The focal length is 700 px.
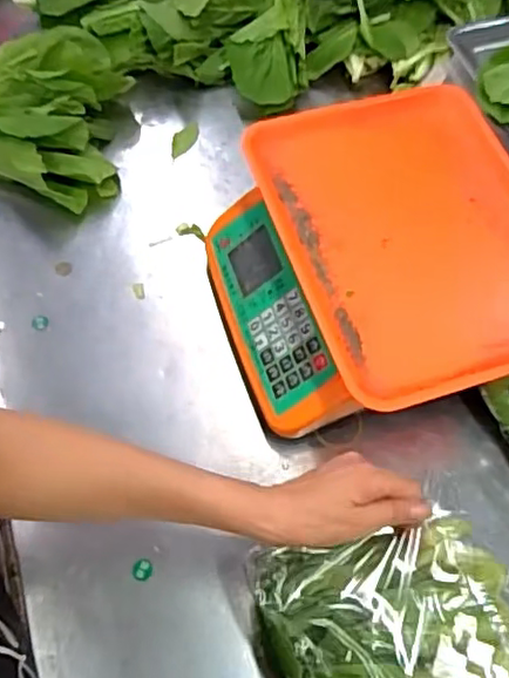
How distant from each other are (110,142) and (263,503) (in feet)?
1.583

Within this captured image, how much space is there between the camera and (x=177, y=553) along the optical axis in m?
0.591

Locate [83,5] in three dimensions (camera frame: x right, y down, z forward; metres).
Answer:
(-0.194, -0.379, 0.784)

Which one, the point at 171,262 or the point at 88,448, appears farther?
the point at 171,262

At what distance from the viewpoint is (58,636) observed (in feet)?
1.815

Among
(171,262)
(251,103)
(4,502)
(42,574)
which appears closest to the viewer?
(4,502)

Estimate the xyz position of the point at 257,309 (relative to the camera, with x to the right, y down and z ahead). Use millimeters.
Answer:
(3, -28, 648)

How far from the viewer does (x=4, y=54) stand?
0.806 meters

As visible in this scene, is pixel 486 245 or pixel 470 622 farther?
pixel 486 245

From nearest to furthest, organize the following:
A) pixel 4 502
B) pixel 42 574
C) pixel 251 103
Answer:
pixel 4 502, pixel 42 574, pixel 251 103

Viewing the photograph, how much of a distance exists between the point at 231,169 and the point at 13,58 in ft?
0.907

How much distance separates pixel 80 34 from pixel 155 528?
0.551m

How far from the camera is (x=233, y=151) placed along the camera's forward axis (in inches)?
31.29

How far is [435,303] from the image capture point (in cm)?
59.1

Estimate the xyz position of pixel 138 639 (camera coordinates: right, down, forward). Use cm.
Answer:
(-9.0, 23.5, 55.6)

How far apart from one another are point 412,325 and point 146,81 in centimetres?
48.9

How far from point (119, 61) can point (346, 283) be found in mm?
439

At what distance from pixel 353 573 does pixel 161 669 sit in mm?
168

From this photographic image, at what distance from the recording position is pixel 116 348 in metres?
0.677

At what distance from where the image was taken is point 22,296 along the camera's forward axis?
27.40 inches

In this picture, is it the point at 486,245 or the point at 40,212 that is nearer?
the point at 486,245

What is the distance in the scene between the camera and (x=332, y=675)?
1.580ft

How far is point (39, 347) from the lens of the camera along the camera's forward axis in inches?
26.50
